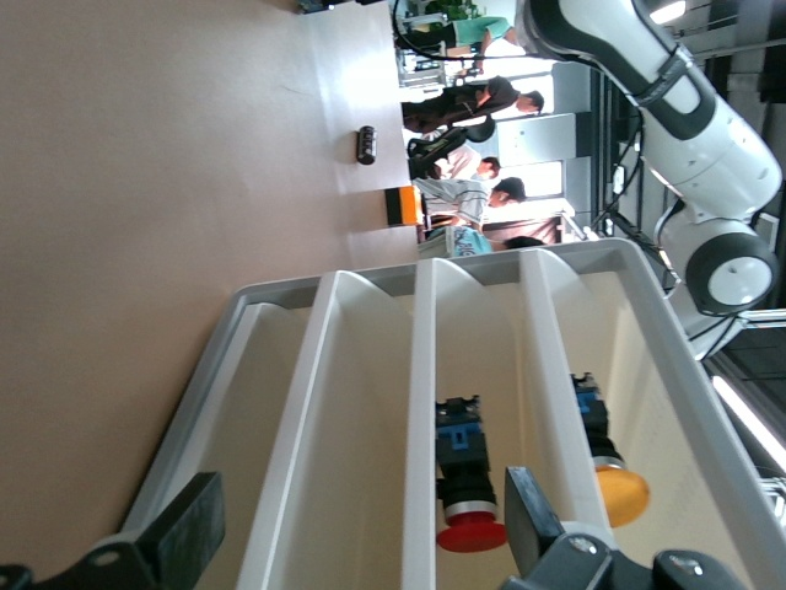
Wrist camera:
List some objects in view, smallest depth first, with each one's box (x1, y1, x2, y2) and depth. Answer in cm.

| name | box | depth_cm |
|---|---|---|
| gray divided bin | [124, 240, 786, 590] | 26.1 |
| black cylindrical object | [356, 125, 377, 165] | 79.6 |

